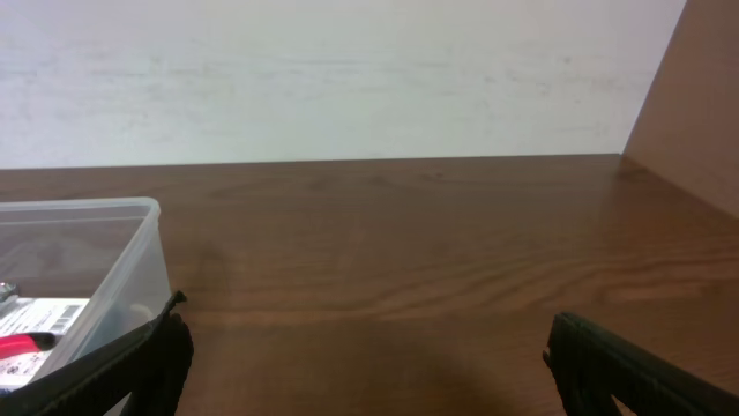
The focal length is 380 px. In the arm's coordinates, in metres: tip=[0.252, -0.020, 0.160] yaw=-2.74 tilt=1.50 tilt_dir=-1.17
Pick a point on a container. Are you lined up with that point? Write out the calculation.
Container: at (81, 246)
Where the gripper would land if lowered straight down: below the image
Error right in the image ≈ -0.241 m
Error up in the image ≈ 0.192 m
Image right, in the arm's axes = (cos(yaw), sin(yaw)) = (cos(-2.74), sin(-2.74)) = (-0.920, -0.391)
Image up, in the arm's axes = (-sin(yaw), cos(yaw)) = (0.391, -0.920)
Move = error right × image right + error up × image up = -0.241 × (-0.920, -0.391) + 0.192 × (0.391, -0.920) = (0.297, -0.082) m
Goal = tip + move = (0.252, -0.020) + (0.297, -0.082) = (0.549, -0.102) m
Distance to move = √(0.297² + (-0.082)²) = 0.308 m
Lined up (within 0.02 m)? 0.308 ≥ 0.02, so no
